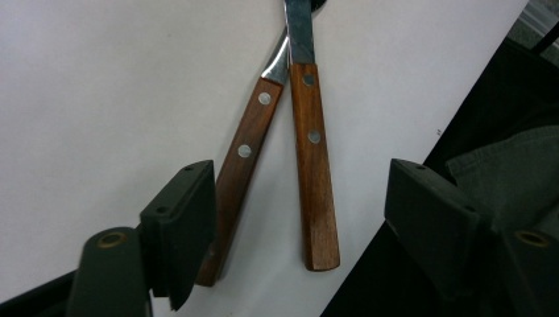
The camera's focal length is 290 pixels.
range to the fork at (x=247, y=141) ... 13.1 cm
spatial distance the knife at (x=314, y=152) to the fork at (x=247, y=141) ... 3.2 cm
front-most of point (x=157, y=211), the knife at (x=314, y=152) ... point (x=157, y=211)
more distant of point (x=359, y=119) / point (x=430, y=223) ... point (x=359, y=119)
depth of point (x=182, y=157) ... 13.7 cm
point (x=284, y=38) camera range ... 14.7 cm
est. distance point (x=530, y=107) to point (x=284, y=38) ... 22.6 cm
